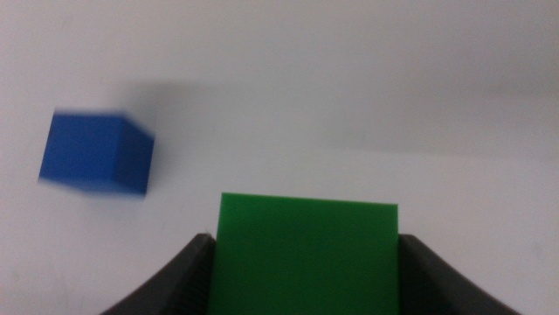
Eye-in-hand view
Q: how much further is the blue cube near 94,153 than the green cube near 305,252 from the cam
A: That's about 13.7cm.
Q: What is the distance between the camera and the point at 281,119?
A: Its depth is about 29.9cm.
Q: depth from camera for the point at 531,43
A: I'd say 29.6cm.
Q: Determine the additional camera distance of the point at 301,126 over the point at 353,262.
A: Around 18.6cm, I think.
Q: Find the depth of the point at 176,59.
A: Around 32.2cm.
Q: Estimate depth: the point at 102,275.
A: The depth is 28.4cm.
